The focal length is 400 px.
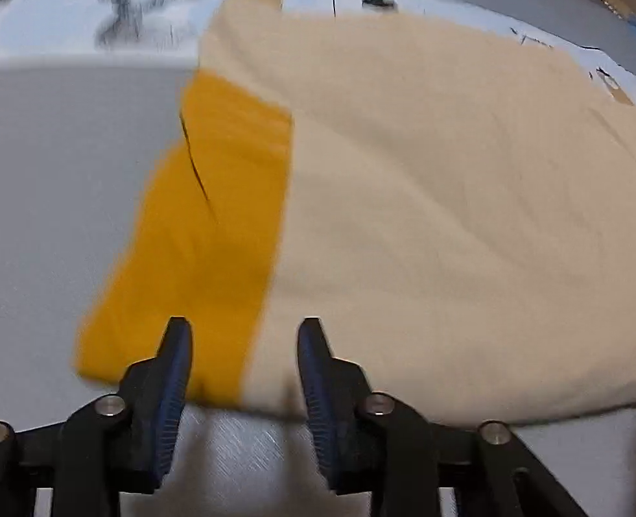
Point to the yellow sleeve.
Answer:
(203, 240)

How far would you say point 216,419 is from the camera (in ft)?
0.617

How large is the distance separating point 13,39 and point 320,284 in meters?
0.477

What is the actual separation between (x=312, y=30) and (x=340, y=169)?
18.0cm

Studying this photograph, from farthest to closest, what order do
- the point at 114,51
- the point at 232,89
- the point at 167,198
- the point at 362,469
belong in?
the point at 114,51, the point at 232,89, the point at 167,198, the point at 362,469

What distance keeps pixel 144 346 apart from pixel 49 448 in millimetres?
122

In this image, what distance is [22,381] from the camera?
172mm

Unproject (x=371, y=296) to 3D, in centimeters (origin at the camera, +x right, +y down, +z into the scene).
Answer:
(2.9, 2.0, 21.5)

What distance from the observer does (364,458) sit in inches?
2.91

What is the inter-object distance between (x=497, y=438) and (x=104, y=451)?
0.265 ft

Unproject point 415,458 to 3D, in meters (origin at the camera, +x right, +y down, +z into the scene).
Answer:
(0.020, 0.038, 0.069)

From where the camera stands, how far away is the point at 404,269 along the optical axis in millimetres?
227

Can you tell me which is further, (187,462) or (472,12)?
(472,12)

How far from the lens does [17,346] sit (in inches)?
7.09

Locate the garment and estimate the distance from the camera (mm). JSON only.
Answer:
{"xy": [443, 189], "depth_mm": 265}

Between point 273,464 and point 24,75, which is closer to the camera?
point 273,464

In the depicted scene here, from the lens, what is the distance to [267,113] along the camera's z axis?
0.271 metres

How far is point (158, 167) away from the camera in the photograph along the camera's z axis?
0.262m

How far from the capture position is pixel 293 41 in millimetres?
325
